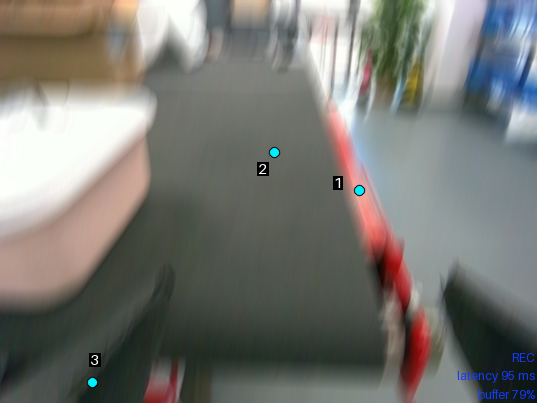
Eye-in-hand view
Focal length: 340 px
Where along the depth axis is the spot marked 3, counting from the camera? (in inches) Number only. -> 2.7
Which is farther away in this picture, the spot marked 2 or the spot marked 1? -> spot marked 2
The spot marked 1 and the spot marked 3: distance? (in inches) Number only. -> 23.2
